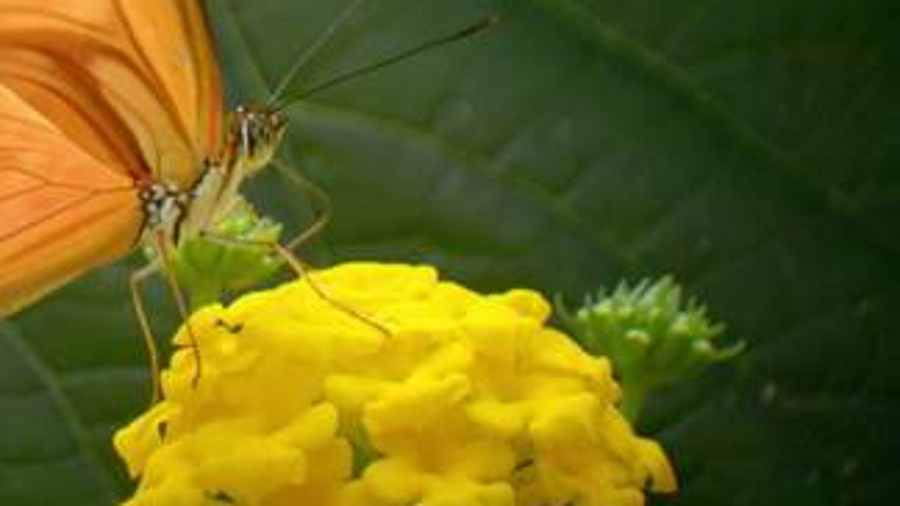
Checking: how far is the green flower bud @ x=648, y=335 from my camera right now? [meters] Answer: 0.185 meters.
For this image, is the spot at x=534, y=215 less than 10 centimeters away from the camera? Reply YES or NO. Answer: NO
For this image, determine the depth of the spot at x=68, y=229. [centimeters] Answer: That's 20.7 centimeters.
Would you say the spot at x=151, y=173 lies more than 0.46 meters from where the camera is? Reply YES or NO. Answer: NO
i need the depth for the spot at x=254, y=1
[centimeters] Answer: Roughly 23.3 centimeters.
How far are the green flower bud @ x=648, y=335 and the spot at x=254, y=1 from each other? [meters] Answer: Estimated: 0.060 meters.
